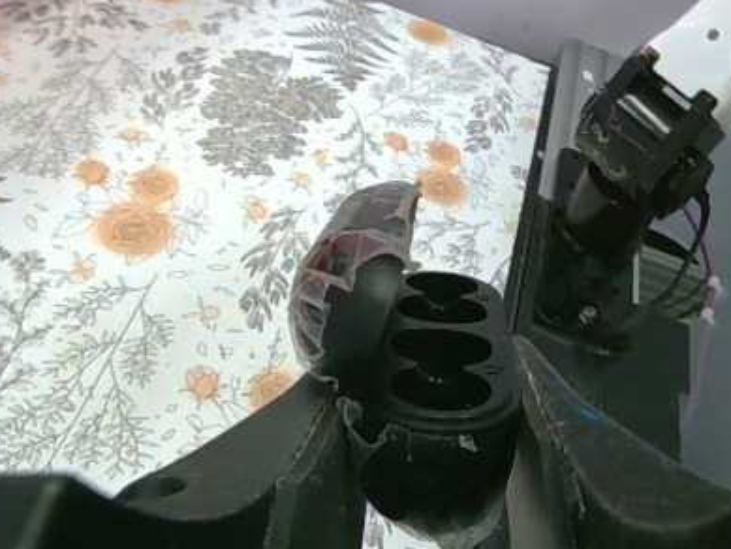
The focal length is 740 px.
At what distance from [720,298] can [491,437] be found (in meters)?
0.53

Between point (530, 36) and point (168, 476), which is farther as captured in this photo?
point (530, 36)

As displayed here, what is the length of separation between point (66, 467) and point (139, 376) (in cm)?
5.8

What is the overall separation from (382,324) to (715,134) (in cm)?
40.6

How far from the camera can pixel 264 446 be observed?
9.1 cm

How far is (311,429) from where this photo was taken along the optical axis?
96 millimetres

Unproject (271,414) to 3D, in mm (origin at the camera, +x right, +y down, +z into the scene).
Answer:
(-12, 18, 99)

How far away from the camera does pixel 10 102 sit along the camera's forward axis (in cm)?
51.6

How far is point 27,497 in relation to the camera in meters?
0.04

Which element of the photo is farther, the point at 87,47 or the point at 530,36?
the point at 530,36

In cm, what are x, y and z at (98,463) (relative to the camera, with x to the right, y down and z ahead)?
(-12.7, 9.1, 37.0)

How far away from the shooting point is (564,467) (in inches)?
3.22

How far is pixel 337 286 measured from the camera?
0.10m

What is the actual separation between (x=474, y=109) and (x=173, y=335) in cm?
33.8

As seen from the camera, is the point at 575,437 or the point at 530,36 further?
the point at 530,36

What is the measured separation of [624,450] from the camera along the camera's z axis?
83 mm

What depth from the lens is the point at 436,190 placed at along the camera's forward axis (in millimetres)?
553

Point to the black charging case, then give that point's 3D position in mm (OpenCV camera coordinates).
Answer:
[431,367], at (11, 15, 116)
